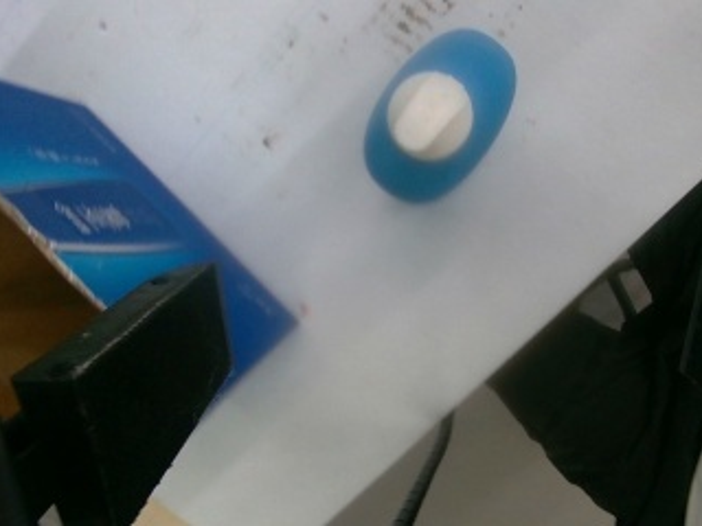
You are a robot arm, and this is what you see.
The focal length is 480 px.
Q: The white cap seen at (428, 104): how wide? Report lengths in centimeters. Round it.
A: 3
